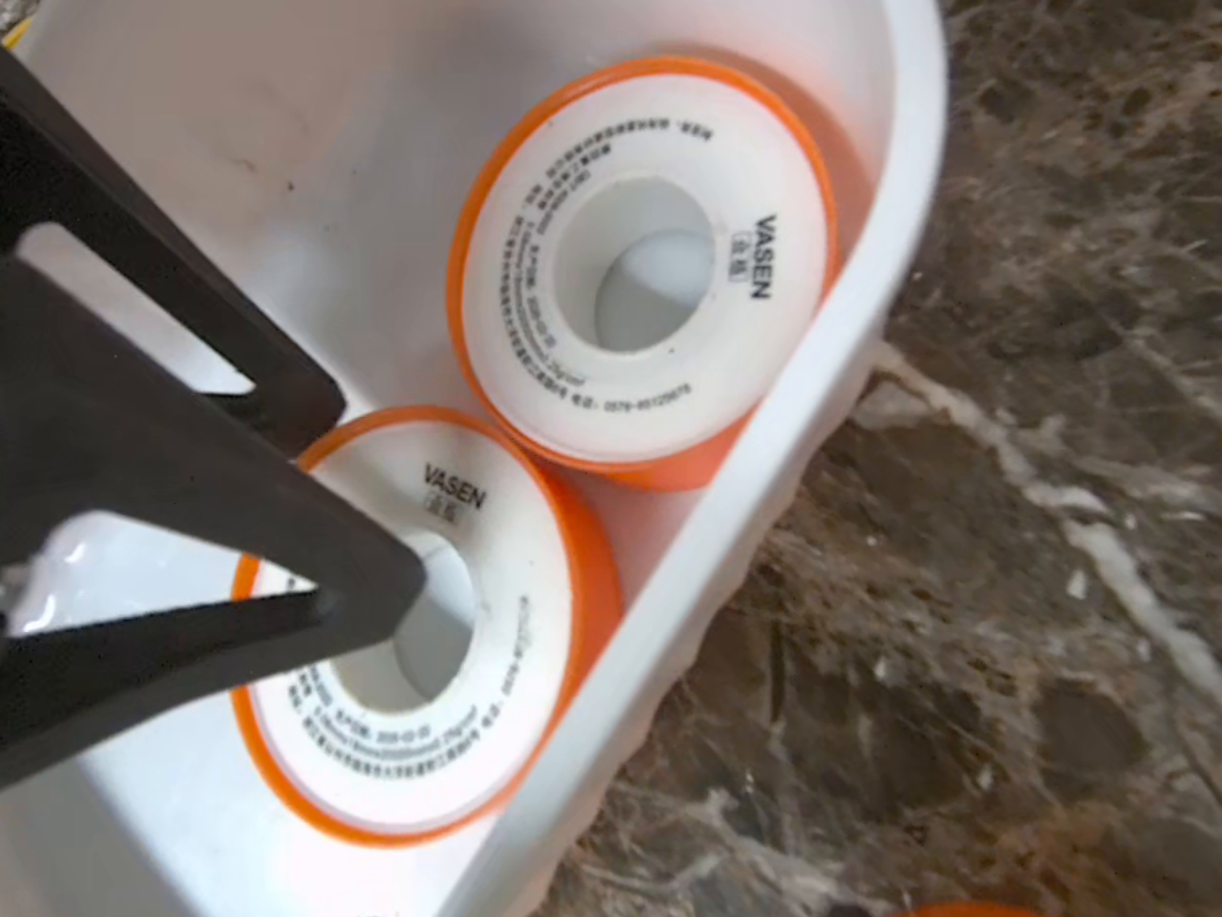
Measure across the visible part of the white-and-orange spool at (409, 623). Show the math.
Physical size: about 7.2 cm
Edge pixels: (298, 815), (513, 446)
Apparent size = sqrt((513 - 298)^2 + (815 - 446)^2) = 427 px
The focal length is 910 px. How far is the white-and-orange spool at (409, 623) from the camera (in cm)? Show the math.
Depth = focal length * physical size / apparent size = 910 * 7.2 / 427 = 15.3 cm
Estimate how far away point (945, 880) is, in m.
0.146
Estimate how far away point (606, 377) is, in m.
0.157
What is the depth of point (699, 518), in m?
0.105
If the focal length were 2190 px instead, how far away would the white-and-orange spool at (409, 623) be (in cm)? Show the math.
Depth = focal length * physical size / apparent size = 2190 * 7.2 / 427 = 36.9 cm
